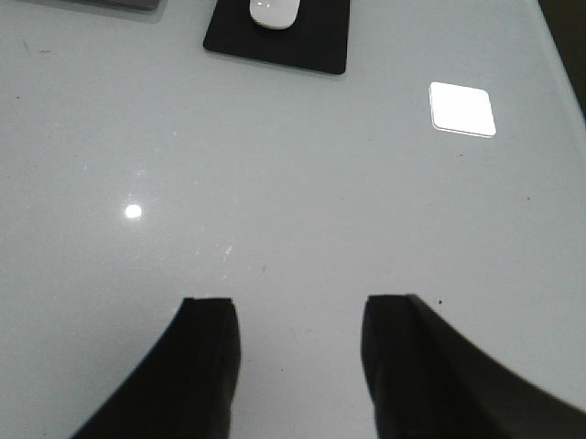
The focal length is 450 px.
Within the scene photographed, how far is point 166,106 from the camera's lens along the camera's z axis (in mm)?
455

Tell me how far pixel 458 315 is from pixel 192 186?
0.834 ft

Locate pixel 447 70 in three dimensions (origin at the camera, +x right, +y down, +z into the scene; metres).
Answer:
(0.189, -0.167, 0.547)

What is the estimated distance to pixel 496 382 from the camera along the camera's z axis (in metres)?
0.08

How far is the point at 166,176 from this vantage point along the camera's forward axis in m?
0.41

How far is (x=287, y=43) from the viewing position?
0.53 meters

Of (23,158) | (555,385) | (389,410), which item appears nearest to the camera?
(389,410)

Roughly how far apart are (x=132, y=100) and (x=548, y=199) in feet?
1.41

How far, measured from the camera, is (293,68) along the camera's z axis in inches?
20.13

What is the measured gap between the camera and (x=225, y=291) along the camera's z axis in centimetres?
36.0

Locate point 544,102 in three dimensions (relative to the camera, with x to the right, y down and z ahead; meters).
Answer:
(0.301, -0.126, 0.539)

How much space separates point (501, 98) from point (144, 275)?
1.453 feet

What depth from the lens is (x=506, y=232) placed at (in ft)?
1.41

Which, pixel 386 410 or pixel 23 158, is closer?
pixel 386 410

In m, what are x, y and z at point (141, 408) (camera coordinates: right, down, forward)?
(-0.025, 0.033, 0.076)

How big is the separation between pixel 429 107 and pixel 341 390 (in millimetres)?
326

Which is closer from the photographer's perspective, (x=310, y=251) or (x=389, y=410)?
(x=389, y=410)

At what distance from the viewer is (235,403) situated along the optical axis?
0.32m

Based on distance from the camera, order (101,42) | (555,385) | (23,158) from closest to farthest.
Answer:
(555,385) → (23,158) → (101,42)

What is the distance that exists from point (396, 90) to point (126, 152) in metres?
0.30

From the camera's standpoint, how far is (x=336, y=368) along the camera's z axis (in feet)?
1.11

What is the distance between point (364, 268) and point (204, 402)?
32.0 cm
